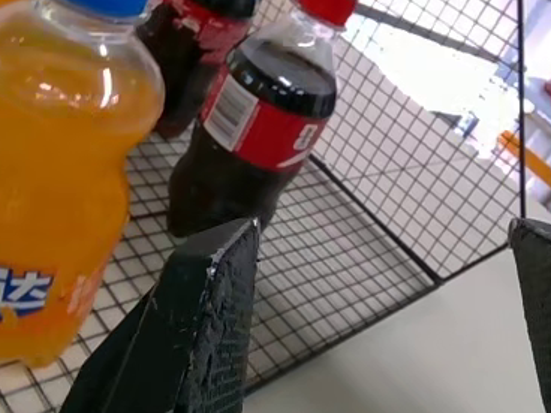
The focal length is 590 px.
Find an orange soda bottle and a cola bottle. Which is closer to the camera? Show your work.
Orange soda bottle: pixel (23, 213), depth ≈ 17.3 cm
Cola bottle: pixel (268, 106), depth ≈ 27.5 cm
Depths: 17.3 < 27.5
Closer: orange soda bottle
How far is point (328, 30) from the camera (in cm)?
27.8
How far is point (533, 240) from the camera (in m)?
0.096
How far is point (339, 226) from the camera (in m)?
0.416
